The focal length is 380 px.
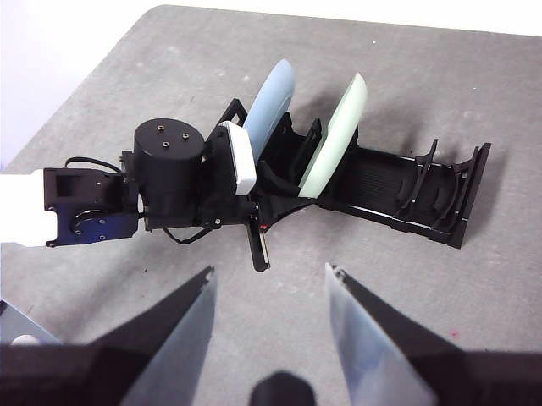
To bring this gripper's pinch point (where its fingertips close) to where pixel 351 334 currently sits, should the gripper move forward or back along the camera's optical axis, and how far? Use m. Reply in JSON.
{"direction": "back", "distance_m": 0.029}

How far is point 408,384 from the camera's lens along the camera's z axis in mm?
75

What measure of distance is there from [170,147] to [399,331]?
0.280 metres

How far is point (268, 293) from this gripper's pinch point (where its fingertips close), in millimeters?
422

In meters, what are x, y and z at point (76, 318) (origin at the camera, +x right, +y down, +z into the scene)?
(-0.316, 0.184, 0.603)

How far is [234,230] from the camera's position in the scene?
1.998ft

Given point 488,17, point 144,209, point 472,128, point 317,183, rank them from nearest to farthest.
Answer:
point 144,209 → point 317,183 → point 472,128 → point 488,17

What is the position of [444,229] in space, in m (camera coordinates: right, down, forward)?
(0.215, 0.036, 0.496)

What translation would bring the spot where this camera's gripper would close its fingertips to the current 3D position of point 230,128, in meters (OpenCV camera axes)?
(-0.043, -0.094, 0.218)

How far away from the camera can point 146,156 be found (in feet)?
1.044

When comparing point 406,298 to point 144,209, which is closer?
point 144,209

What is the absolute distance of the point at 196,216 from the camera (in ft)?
1.222

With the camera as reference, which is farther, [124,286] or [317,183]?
[124,286]

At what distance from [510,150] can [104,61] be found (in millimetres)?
908

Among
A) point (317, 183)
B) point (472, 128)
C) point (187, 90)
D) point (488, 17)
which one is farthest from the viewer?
point (187, 90)

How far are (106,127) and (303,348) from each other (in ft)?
2.055

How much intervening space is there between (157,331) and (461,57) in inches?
28.70

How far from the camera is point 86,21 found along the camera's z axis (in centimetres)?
94.5

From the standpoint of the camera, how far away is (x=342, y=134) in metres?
0.455

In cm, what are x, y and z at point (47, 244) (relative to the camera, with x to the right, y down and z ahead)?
(-20.0, 3.8, 33.4)

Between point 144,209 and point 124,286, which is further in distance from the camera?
point 124,286

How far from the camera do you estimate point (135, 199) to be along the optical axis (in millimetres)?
352

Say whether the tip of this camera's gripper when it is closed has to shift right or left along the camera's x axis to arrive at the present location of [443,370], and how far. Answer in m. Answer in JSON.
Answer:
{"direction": "right", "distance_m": 0.028}

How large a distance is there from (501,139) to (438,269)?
22.9 centimetres

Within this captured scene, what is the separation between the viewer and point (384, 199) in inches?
22.03

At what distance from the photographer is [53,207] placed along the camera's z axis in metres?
0.324

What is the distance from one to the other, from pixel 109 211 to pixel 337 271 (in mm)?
283
